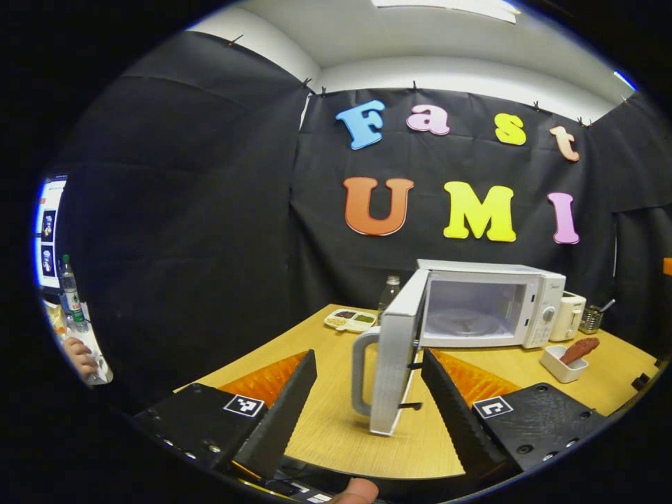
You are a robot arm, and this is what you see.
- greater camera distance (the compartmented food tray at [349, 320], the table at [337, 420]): compartmented food tray
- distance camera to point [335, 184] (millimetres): 991
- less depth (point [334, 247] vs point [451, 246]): point [451, 246]
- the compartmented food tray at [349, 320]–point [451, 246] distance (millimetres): 547
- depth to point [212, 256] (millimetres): 719
